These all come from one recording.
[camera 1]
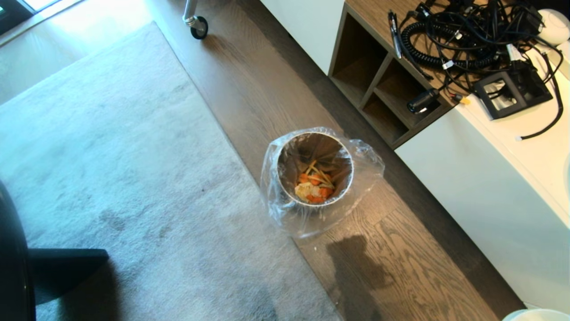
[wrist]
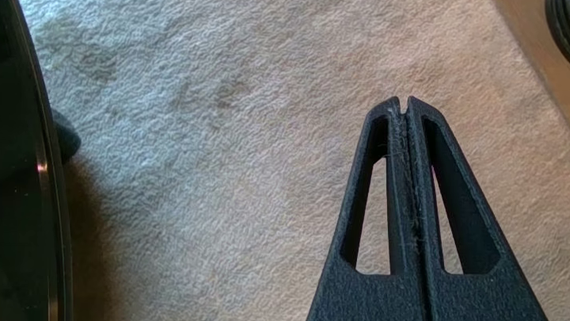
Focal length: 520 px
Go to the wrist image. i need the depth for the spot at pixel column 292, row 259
67.9 centimetres
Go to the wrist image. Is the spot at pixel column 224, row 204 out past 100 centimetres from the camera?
nope
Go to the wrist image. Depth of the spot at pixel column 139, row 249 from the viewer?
70.1 centimetres
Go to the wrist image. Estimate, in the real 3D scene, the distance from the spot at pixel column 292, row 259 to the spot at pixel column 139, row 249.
19.7 centimetres
